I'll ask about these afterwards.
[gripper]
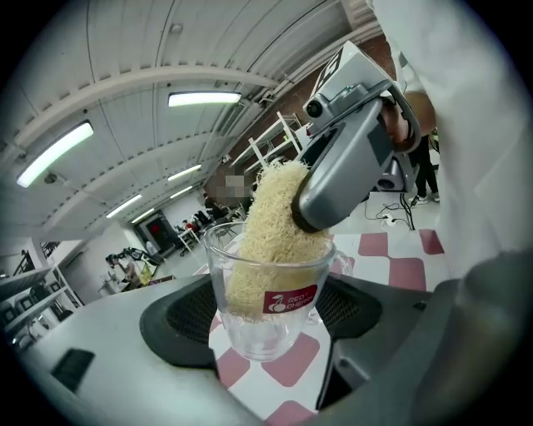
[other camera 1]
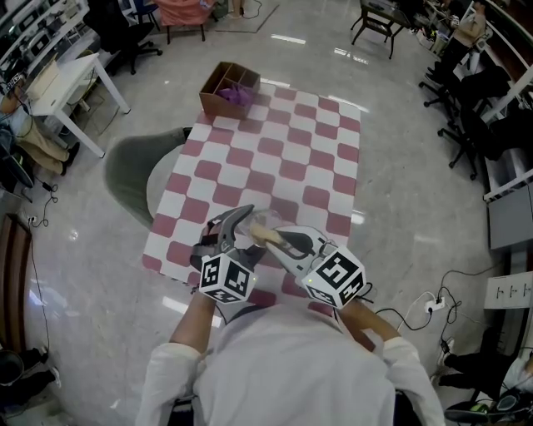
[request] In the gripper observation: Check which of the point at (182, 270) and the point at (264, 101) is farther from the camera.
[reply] I think the point at (182, 270).
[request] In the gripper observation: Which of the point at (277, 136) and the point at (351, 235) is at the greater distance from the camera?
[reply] That's the point at (277, 136).
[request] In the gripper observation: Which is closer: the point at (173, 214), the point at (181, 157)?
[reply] Looks like the point at (181, 157).
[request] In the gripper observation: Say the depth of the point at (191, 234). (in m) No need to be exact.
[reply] 5.1 meters or so.
